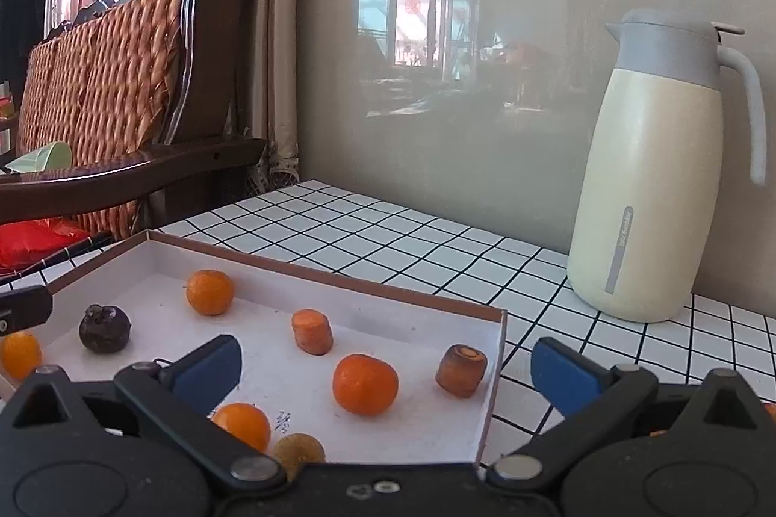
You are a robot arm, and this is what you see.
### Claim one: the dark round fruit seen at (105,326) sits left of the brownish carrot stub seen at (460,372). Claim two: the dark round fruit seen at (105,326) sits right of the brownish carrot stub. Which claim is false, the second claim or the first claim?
The second claim

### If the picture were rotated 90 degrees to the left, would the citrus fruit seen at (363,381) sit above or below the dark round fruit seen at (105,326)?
Above

